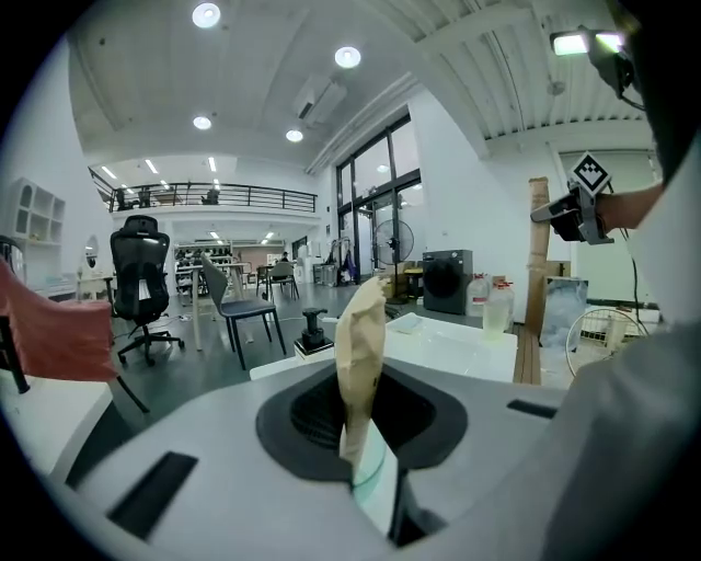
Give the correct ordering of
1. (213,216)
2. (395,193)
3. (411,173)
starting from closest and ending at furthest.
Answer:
(411,173), (395,193), (213,216)

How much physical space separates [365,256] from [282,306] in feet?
10.063

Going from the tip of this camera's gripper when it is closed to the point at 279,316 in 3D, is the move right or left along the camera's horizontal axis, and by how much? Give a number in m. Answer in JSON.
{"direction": "left", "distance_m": 1.028}

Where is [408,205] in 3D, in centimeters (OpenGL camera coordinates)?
(125.9, 166.9, -354.4)

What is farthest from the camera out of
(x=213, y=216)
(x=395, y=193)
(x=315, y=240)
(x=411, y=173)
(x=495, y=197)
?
(x=315, y=240)

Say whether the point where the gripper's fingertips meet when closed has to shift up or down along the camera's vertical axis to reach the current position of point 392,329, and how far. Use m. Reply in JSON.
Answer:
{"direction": "down", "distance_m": 0.124}

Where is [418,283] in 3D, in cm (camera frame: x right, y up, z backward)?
(115.6, -10.1, -280.4)

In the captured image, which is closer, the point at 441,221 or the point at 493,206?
the point at 493,206

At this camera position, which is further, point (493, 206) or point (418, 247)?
point (418, 247)

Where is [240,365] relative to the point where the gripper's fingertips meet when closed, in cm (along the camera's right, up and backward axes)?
(-82.5, -58.4, -86.7)

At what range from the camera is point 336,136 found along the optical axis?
402.4 centimetres

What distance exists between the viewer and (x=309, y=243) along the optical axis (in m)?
6.126

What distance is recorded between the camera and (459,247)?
2450 mm

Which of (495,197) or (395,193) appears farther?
(395,193)

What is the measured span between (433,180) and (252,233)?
650.5 centimetres

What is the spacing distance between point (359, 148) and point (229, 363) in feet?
19.367

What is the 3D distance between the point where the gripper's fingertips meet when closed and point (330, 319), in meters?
1.874

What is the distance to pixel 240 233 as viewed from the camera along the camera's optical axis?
5797mm

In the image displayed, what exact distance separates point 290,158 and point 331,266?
14.722 ft

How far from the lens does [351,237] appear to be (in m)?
5.155

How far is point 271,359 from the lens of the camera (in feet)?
3.570

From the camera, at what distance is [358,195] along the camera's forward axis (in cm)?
482.8

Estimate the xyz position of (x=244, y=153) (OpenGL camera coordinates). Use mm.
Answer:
(-3780, 4310, -4337)

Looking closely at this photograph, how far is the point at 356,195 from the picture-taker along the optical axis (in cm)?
491.0

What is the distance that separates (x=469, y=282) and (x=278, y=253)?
6730mm

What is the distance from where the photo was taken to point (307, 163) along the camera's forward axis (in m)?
5.594

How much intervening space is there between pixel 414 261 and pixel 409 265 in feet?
0.873
